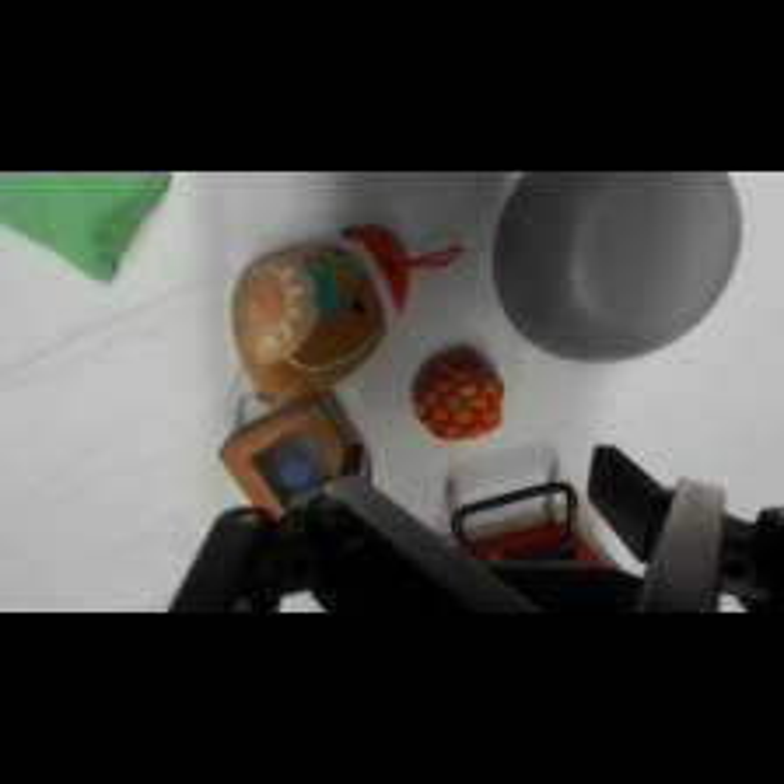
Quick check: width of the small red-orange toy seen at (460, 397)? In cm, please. 6.4 centimeters
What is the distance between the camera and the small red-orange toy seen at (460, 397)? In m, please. 0.307 meters
